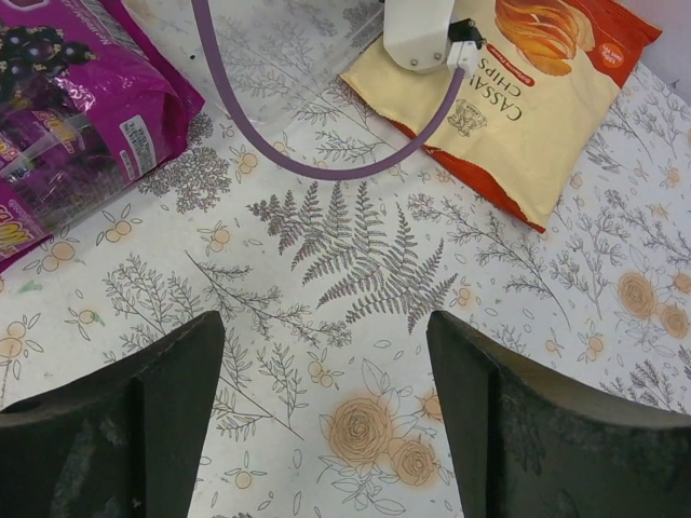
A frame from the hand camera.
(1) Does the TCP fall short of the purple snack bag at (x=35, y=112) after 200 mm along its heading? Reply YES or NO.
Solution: NO
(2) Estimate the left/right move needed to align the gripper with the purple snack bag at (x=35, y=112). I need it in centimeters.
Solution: 14.0 cm to the left
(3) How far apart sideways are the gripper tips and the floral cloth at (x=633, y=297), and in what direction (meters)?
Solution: 0.254 m to the right
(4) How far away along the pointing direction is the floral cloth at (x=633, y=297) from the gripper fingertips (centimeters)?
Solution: Approx. 14.4 cm
